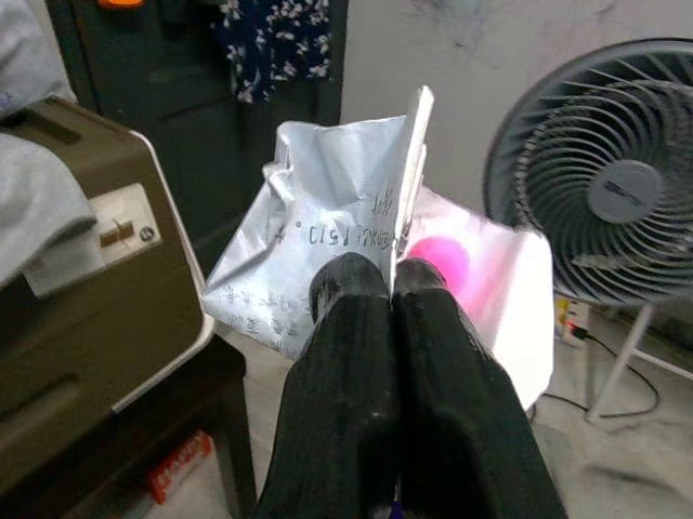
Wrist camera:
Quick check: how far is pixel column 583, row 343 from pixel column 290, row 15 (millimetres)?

They're about 1109 millimetres apart.

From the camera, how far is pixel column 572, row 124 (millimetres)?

It's about 433 millimetres away.

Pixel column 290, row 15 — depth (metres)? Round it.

It's about 1.03 metres away.

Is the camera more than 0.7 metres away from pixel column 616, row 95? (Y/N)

N

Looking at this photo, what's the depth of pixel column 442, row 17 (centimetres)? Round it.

Estimated at 117 centimetres.

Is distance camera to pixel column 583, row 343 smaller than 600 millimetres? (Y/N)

N

